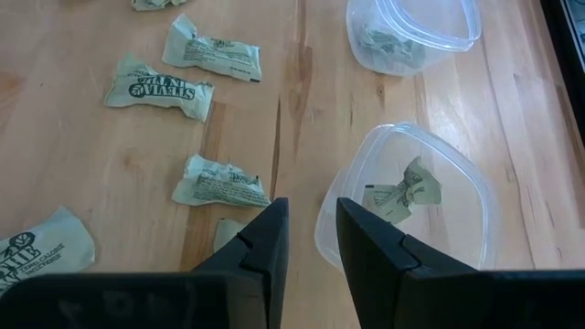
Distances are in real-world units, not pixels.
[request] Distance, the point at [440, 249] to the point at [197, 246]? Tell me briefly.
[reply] About 16.6 centimeters.
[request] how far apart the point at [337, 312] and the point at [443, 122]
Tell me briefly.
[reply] Just about 17.9 centimeters.
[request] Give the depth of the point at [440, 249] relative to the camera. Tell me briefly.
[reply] It's roughly 21.1 centimeters from the lens.
